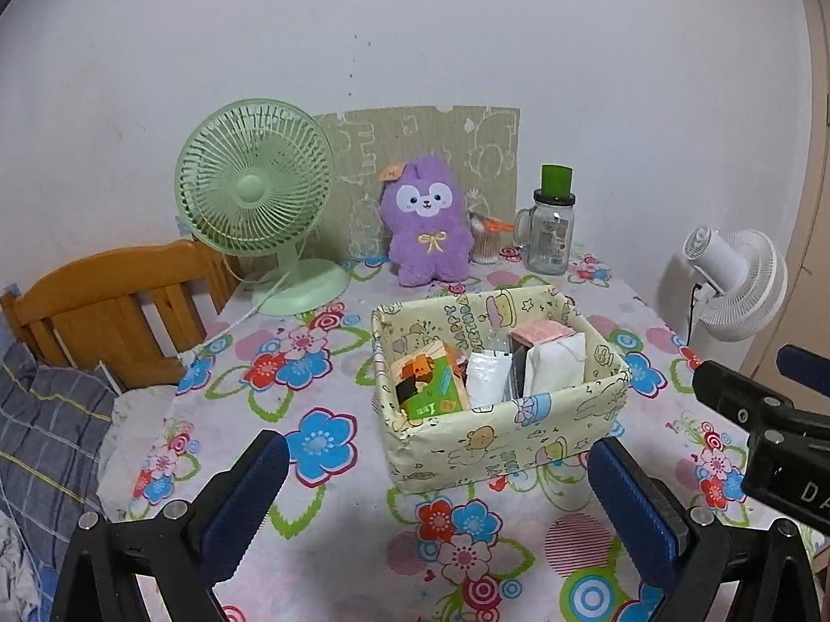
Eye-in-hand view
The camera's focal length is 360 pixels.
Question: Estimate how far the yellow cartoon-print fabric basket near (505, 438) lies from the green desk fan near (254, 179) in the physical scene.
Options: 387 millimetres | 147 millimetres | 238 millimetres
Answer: 387 millimetres

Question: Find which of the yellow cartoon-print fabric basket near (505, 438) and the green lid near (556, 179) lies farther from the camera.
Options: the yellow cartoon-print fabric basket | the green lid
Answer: the green lid

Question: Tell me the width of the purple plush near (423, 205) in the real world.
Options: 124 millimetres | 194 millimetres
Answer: 124 millimetres

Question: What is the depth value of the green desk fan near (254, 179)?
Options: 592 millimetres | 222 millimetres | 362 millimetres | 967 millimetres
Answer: 362 millimetres

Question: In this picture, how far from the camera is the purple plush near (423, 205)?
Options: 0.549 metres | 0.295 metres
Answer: 0.549 metres

